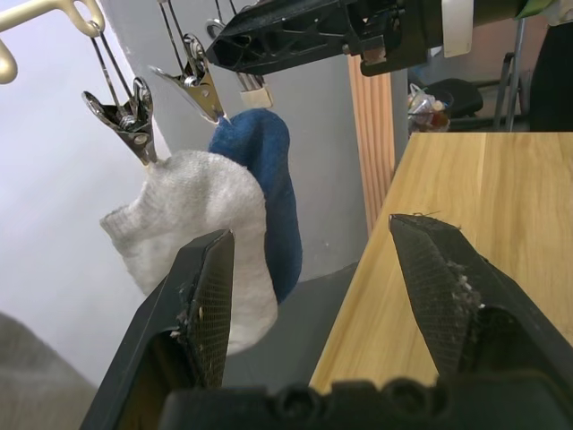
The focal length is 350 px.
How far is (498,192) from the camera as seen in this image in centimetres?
38.8

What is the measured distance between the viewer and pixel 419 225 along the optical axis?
88 mm

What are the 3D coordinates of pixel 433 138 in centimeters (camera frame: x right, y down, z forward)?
(20.9, -11.1, 50.9)

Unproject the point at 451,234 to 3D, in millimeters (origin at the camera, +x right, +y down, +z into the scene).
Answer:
(37, 4, 80)

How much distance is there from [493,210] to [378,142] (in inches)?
7.75

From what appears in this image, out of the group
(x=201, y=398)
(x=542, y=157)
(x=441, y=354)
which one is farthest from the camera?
(x=542, y=157)

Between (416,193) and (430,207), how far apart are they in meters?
0.03

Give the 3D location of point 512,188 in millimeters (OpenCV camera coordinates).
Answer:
(247, -29, 387)

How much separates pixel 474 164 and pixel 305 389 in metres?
0.45

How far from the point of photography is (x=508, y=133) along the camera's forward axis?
0.47 meters

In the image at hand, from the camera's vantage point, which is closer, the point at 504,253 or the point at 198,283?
the point at 198,283

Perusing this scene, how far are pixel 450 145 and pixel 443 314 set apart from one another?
1.524 feet

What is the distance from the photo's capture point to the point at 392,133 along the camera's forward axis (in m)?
0.51

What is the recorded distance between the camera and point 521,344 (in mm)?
61

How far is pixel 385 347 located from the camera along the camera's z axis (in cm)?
28.5

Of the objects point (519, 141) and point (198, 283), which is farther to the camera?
point (519, 141)

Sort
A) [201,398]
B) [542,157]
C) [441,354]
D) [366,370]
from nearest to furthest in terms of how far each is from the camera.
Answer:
[201,398], [441,354], [366,370], [542,157]

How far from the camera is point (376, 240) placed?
1.223ft

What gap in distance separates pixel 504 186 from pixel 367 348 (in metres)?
0.25

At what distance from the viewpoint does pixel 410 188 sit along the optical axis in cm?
43.1

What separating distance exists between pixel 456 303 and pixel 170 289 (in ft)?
0.19

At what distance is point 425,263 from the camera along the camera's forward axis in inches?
3.21

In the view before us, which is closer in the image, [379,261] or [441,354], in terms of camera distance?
[441,354]
